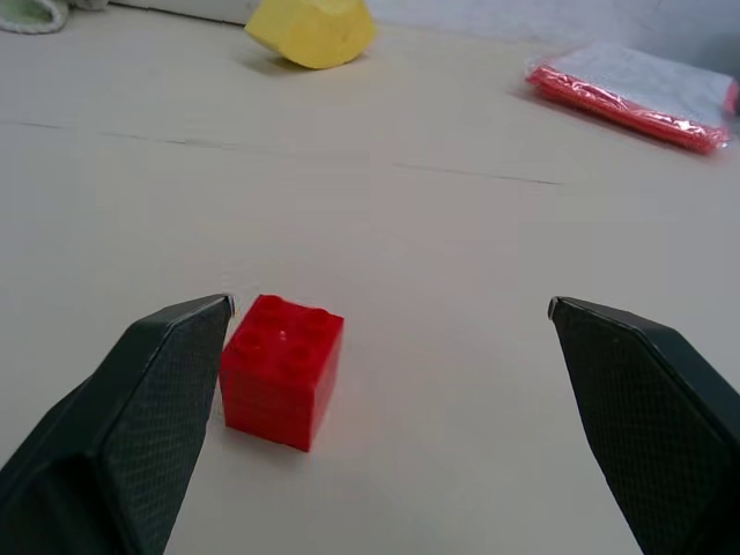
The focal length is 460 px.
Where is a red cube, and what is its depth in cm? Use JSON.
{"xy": [281, 355], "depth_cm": 13.9}
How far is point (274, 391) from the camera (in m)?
0.136
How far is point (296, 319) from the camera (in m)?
0.151
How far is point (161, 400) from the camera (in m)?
0.066
